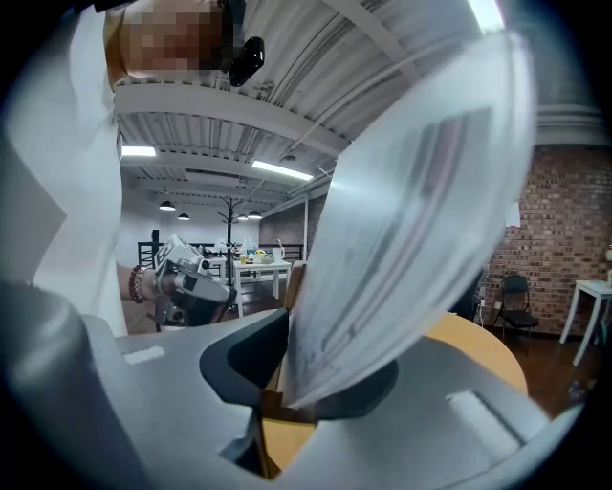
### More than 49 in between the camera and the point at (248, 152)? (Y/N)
Y

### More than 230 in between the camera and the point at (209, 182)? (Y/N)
N

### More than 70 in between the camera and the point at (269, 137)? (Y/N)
Y

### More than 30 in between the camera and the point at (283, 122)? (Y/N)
Y

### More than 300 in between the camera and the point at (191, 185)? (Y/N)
N

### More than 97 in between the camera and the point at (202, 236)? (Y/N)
Y

